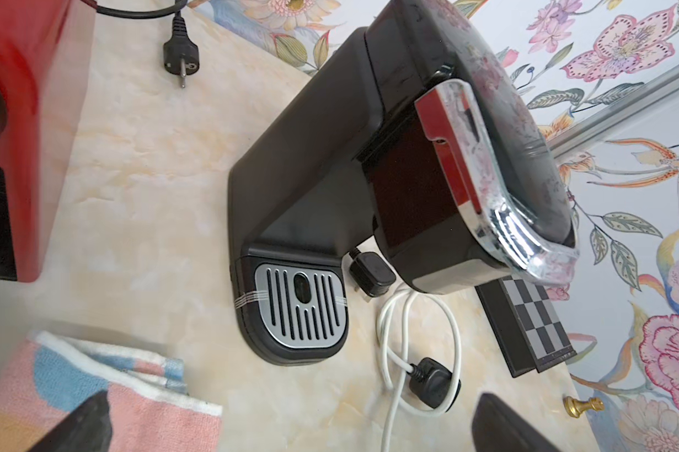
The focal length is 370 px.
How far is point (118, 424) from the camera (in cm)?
20.7
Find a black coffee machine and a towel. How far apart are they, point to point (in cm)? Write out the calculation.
Black coffee machine: at (404, 152), depth ≈ 22.0 cm
Towel: at (165, 425), depth ≈ 22.1 cm
Difference in the image plane ≈ 20.8 cm
Depth difference = 22.1 - 22.0 = 0.1 cm
Straight-line distance = sqrt(difference in the image plane^2 + depth difference^2) = sqrt(20.8^2 + 0.1^2) = 20.8 cm
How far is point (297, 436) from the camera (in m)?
0.303
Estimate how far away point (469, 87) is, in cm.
18.9
